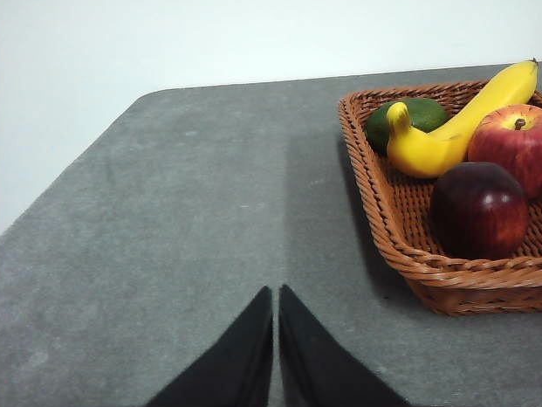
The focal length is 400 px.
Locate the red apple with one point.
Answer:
(513, 145)

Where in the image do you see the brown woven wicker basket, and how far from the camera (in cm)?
(370, 190), 26.8 cm

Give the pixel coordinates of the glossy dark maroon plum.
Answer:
[478, 210]

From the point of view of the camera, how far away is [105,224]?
37.4cm

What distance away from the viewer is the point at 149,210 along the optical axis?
0.389m

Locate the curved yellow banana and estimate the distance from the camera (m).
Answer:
[453, 124], 0.363 m

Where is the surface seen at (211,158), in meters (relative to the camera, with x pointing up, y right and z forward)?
(0.054, -0.071, 0.475)

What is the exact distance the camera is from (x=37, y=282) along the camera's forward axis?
316mm

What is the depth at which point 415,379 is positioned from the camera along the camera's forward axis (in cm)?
21.9

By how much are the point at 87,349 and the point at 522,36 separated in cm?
77.8

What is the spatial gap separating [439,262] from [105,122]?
0.710 metres

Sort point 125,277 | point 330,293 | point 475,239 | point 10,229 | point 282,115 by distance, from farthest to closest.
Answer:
point 282,115 → point 10,229 → point 125,277 → point 330,293 → point 475,239

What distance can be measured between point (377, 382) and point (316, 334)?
0.065 feet

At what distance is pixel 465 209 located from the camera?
255mm

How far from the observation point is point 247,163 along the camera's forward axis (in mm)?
456

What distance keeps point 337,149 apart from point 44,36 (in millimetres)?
553

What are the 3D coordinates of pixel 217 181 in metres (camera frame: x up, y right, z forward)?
(0.024, -0.057, 0.426)

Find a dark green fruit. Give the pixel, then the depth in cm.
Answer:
[428, 113], 38.5 cm

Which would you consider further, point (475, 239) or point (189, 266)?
point (189, 266)

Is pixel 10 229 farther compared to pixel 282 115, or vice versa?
pixel 282 115

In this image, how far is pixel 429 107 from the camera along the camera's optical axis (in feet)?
1.279

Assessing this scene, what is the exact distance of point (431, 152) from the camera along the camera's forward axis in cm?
33.2
